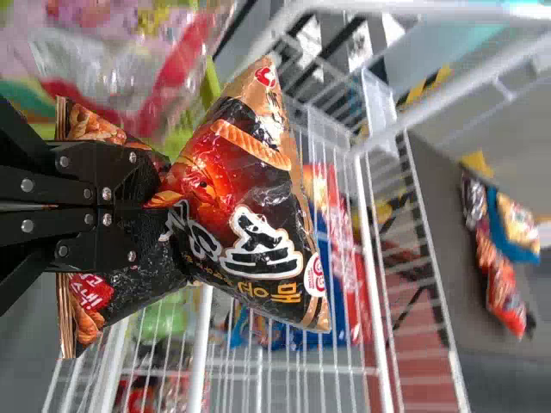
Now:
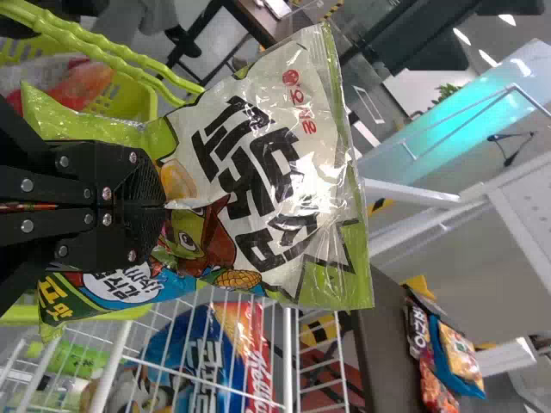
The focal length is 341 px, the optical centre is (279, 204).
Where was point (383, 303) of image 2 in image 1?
[439, 179]
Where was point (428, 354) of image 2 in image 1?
[484, 224]
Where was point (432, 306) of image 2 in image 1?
[490, 182]
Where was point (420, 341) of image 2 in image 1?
[477, 213]
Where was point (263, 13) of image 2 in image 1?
out of view
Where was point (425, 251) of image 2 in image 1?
[484, 126]
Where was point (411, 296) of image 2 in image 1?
[468, 173]
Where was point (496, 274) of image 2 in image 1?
out of view
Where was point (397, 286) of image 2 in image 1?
[452, 165]
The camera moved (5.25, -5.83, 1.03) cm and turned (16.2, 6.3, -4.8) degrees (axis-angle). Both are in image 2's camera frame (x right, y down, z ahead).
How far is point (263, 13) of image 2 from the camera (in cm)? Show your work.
Match in image 1: out of view, so can't triangulate
Depth ≈ 136.5 cm
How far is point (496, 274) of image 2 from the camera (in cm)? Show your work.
Match in image 1: out of view, so can't triangulate
Depth ≈ 146.4 cm
